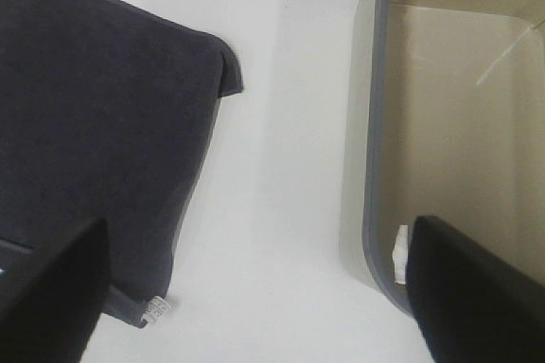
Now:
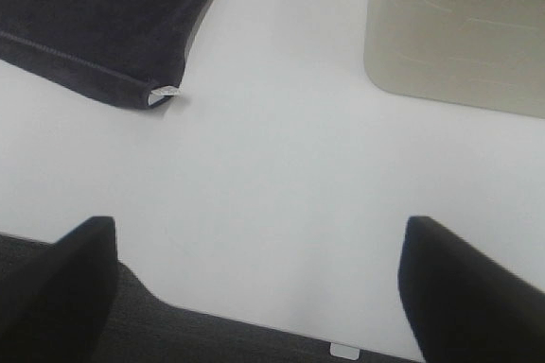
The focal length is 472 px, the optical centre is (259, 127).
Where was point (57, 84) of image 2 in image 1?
hidden
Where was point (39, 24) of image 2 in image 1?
[34, 229]
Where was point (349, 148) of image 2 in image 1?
[324, 349]
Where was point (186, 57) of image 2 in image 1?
[173, 256]
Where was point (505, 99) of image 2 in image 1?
hidden
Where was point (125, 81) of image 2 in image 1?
[116, 296]
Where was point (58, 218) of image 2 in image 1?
out of view
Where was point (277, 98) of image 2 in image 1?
[257, 297]
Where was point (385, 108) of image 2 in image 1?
[358, 302]
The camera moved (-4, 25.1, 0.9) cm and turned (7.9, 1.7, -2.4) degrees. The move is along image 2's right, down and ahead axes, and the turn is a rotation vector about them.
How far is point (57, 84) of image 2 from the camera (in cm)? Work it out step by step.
Match in image 1: hidden, so can't triangulate
Depth by eye ≈ 41.7 cm
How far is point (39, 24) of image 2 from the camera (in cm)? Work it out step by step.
Match in image 1: (34, 229)
Lens distortion: small
Corrected for the turn = (34, 229) rotated by (-7.9, -1.7, 2.4) degrees = (1, 291)
Shift in y = 291 − 24 = 267 px
Pixels from centre = 291 − 127 = 164 px
Depth = (focal length × move down − pixels from centre × move ahead) ÷ shift = (472 × 25.1 − 164 × 0.9) ÷ 267 = (11847.2 − 147.6) ÷ 267 = 11699.6 ÷ 267 = 43.8 cm
